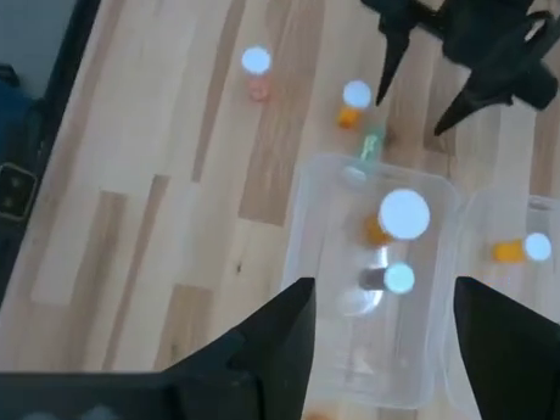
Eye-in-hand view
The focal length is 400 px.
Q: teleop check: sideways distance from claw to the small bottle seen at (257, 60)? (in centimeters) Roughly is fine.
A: 8 centimeters to the left, more or less.
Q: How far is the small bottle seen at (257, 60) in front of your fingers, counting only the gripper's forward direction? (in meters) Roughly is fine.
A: 0.29 meters forward.
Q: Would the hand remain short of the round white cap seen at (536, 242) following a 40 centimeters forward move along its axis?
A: no
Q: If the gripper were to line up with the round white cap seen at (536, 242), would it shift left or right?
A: Right for the round white cap seen at (536, 242).
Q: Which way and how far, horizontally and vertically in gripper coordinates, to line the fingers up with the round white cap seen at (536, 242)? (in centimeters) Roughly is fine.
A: You'd move 17 centimeters to the right and 9 centimeters down.
